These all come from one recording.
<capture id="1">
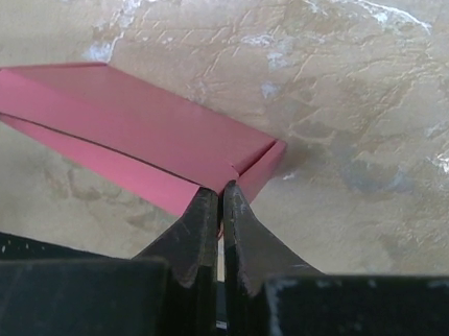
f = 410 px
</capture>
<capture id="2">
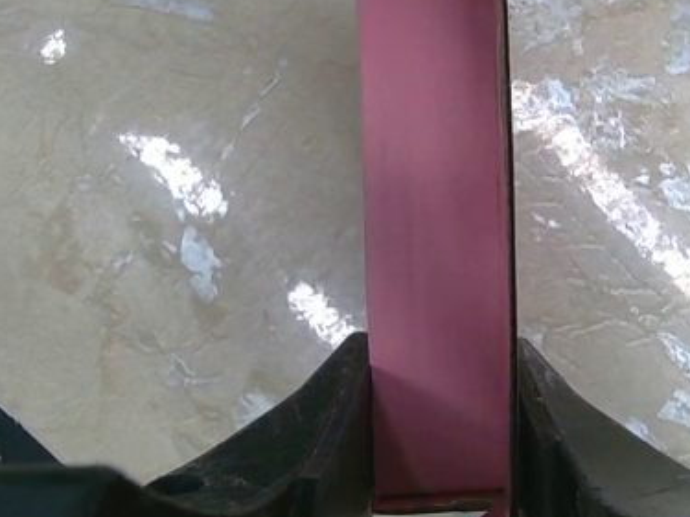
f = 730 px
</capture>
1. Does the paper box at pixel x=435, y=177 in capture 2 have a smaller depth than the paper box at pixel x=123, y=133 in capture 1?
yes
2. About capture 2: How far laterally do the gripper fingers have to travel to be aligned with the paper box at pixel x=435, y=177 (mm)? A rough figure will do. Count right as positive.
-1
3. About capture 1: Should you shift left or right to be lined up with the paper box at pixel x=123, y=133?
left
